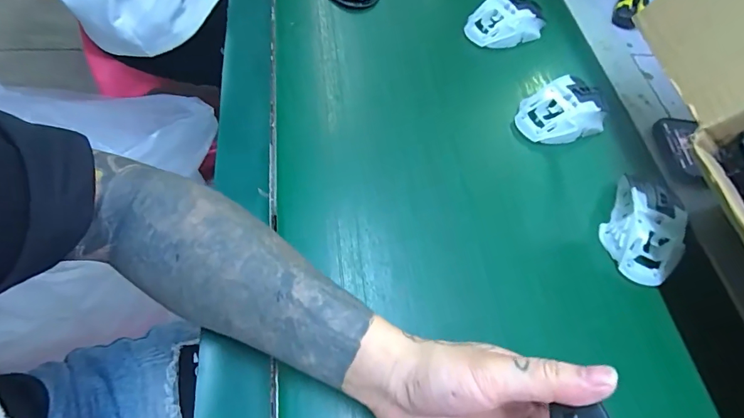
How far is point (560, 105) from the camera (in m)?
0.435
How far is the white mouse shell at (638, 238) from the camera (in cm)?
38.1
